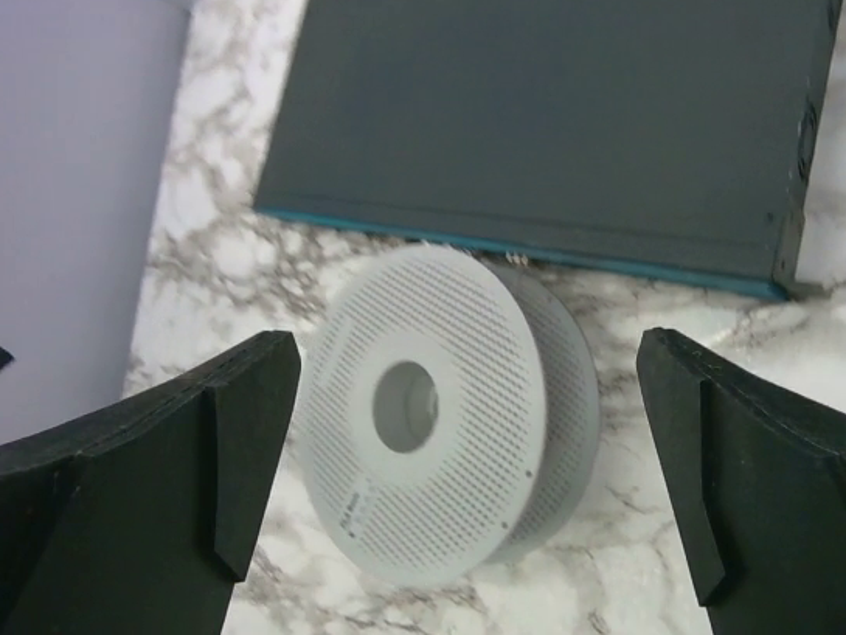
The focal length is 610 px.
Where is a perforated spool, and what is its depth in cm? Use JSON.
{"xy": [433, 475], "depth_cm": 34.5}
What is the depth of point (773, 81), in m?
0.299
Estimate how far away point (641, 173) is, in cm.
33.1
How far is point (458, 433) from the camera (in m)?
0.341
